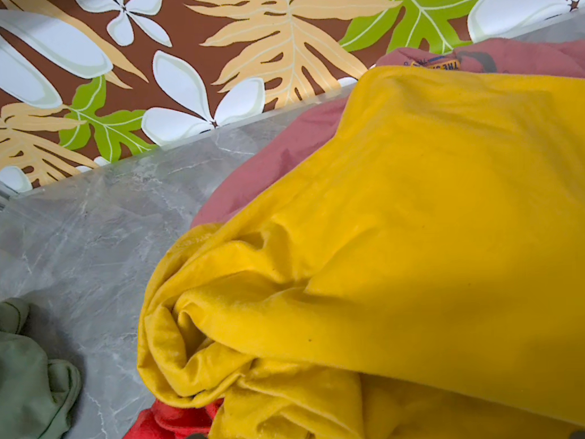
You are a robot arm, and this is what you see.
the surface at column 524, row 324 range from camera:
13.8 cm.
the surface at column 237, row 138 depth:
55.6 cm.
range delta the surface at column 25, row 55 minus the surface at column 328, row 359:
44.2 cm.
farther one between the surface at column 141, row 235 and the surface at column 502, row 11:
The surface at column 141, row 235.
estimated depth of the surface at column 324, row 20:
46.8 cm.
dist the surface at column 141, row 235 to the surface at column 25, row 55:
27.3 cm.
